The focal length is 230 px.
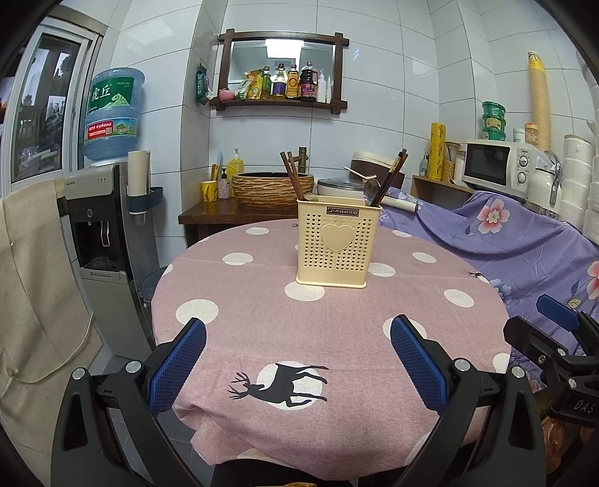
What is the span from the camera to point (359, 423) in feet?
0.580

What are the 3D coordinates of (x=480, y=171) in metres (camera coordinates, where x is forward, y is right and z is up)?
(0.839, 0.921, 0.409)

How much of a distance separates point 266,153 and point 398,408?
4.329 feet

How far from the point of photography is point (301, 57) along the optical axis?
102.7 centimetres

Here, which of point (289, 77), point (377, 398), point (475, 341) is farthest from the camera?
point (289, 77)

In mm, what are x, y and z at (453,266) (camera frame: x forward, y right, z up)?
(521, 419, -41)

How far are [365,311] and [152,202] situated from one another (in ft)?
2.747

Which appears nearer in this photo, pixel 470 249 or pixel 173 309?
pixel 173 309

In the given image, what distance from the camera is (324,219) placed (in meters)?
0.378

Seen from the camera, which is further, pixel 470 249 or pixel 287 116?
pixel 287 116

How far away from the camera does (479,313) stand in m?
0.332

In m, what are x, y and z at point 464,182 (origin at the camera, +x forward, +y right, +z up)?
(0.980, 0.904, 0.379)

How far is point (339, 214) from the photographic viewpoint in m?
0.371

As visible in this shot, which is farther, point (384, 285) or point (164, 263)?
point (164, 263)

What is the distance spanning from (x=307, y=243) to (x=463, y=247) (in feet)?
2.299

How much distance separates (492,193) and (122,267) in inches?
61.54

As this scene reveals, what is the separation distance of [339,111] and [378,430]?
140.6 centimetres

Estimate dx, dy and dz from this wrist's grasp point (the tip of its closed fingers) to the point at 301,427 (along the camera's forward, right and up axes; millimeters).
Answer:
(44, 3, -135)

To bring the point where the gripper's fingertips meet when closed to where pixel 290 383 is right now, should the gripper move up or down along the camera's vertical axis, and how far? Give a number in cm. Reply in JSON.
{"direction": "down", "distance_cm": 11.2}

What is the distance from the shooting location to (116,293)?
2.419 feet

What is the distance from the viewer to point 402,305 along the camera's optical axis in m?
0.370

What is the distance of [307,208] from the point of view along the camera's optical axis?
1.227 feet

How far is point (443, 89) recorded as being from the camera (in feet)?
3.471

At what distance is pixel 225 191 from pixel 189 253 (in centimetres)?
72.2

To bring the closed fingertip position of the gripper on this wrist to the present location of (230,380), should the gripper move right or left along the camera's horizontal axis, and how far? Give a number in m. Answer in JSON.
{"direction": "left", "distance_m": 0.078}

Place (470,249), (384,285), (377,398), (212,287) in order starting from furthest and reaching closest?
(470,249) → (384,285) → (212,287) → (377,398)

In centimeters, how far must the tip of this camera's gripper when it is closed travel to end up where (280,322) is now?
21.1
